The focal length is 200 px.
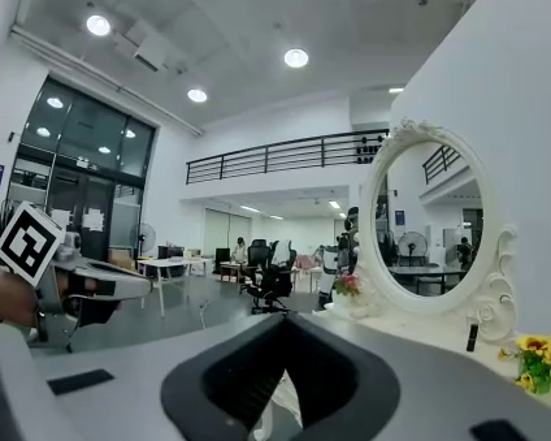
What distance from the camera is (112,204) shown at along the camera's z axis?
4.22 meters

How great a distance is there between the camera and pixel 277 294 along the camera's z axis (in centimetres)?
260.9

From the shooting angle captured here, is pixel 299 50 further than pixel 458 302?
Yes

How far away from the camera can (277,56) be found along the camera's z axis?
3.60m

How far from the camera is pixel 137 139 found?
4679 mm

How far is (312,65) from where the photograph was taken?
371.1 cm

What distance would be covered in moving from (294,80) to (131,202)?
17.054 feet

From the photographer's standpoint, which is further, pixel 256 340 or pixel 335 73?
pixel 335 73

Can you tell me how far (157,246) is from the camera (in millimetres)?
5108

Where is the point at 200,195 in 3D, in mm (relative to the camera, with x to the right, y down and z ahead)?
(-2193, -720, 5589)

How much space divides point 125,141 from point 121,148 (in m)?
0.25

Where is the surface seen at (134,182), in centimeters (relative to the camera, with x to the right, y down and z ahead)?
(-383.9, -101.2, 471.6)

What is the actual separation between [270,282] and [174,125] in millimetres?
5665

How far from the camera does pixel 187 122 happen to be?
5492mm

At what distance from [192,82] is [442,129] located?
568.3 cm

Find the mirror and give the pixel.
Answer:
(430,232)

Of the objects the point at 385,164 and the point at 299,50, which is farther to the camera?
the point at 299,50

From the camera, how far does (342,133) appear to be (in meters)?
4.16
